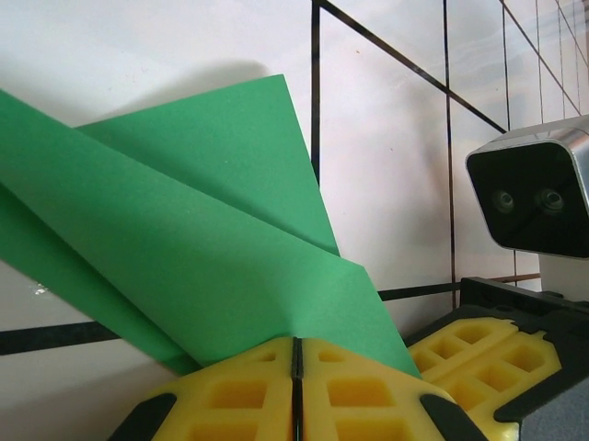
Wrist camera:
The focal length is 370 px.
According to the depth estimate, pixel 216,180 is 8 cm from the camera.
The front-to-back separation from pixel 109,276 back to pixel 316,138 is 5 cm.
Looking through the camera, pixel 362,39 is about 14 cm away.
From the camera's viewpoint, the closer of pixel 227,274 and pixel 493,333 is pixel 227,274.
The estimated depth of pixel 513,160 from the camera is 13 cm.
